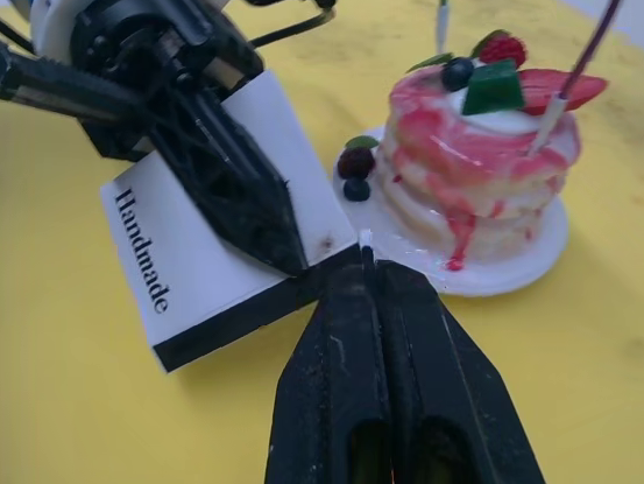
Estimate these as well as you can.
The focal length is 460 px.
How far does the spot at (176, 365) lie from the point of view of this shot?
141 mm
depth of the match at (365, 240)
118 mm
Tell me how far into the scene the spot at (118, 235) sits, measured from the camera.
155 mm
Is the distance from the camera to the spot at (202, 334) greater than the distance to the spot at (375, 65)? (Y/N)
N
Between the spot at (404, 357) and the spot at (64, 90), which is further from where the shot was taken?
The spot at (64, 90)
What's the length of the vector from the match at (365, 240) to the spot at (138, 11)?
96 mm
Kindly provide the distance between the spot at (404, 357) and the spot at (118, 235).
122 mm
